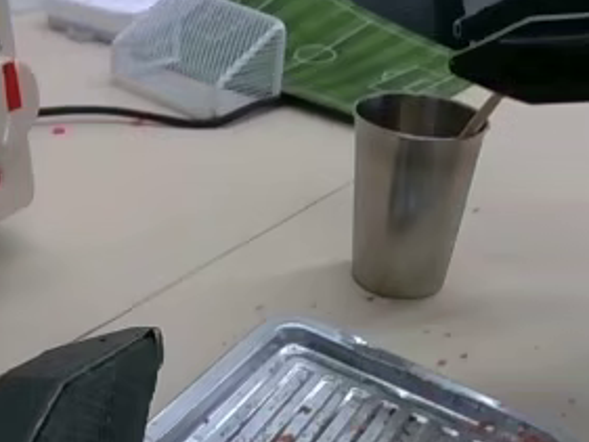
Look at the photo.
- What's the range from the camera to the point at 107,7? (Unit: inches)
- about 28.9 inches
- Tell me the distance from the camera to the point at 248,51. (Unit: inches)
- about 23.8 inches
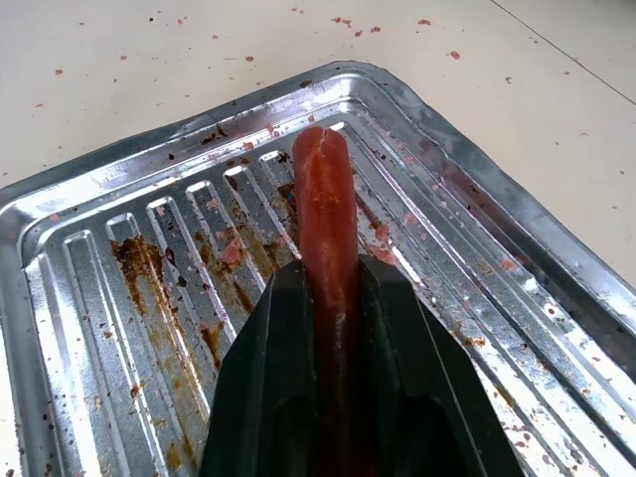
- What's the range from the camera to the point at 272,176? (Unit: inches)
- about 5.1 inches
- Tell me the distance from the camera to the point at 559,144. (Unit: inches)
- about 5.5 inches
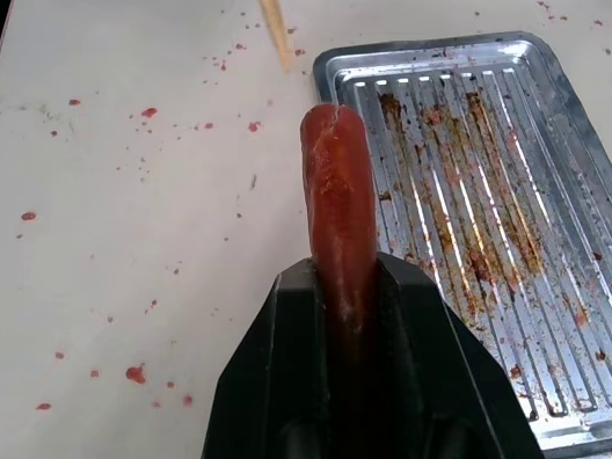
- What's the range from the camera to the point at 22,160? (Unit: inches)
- about 9.7 inches
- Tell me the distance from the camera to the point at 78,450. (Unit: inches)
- about 7.5 inches
